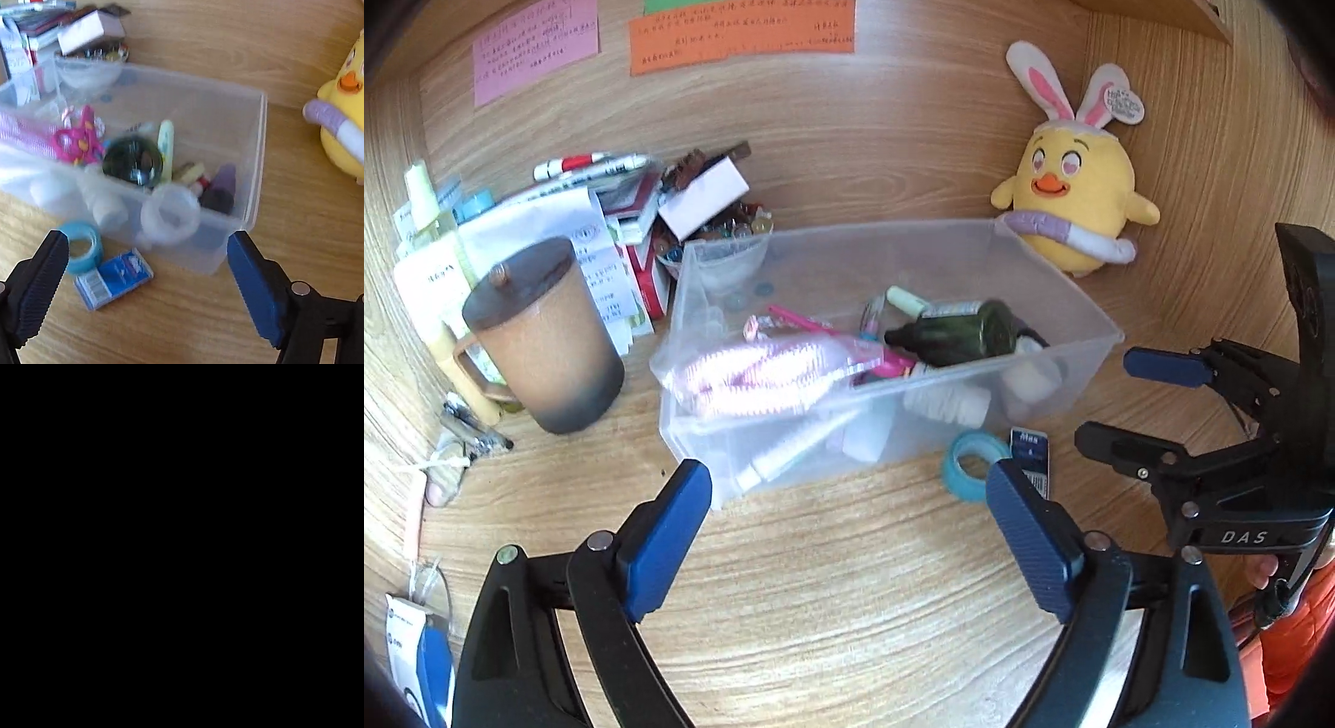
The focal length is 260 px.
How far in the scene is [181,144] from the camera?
0.284 m

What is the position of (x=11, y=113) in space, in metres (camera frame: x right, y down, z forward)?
(-0.130, -0.052, 0.166)

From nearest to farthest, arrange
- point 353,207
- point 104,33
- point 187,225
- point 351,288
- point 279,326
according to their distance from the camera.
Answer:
point 279,326 < point 187,225 < point 351,288 < point 353,207 < point 104,33

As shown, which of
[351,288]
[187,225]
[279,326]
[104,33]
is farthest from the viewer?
[104,33]

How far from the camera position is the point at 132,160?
6.74 inches

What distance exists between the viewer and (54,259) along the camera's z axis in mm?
89

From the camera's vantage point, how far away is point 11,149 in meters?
0.151

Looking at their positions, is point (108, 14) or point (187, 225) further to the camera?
point (108, 14)

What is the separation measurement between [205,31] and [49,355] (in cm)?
39.7

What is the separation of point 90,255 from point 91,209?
0.033 m

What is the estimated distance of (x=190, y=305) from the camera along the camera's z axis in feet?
0.554

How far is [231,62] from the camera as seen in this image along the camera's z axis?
346 millimetres

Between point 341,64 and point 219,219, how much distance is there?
1.056 ft

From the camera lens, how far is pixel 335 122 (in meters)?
0.215

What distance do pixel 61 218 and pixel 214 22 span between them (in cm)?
30.9

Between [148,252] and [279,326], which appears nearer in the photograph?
[279,326]

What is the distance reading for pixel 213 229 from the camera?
0.140 metres

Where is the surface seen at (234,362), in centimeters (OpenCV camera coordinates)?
(3.9, 11.8, 14.1)

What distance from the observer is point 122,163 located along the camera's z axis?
170mm

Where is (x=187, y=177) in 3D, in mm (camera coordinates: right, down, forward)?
(5, -4, 217)

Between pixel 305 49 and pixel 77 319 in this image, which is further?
pixel 305 49

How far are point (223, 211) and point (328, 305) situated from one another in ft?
0.432

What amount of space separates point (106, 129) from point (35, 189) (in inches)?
5.13
